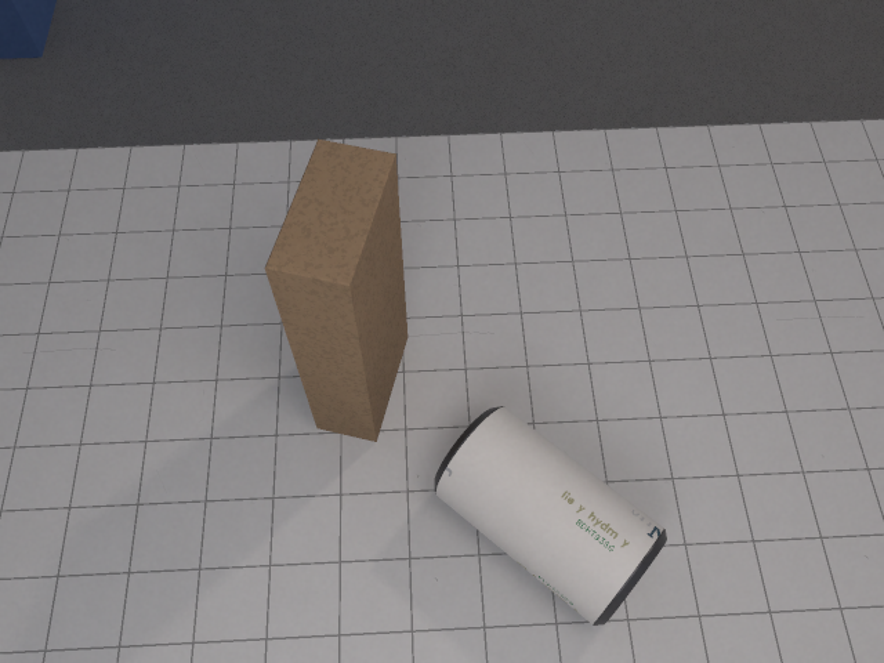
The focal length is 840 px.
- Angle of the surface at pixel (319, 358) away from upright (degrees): 0
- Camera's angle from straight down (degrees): 29
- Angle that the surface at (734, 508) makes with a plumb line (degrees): 90
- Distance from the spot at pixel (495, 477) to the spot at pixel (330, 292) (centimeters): 14.8
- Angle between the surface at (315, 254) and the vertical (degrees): 90
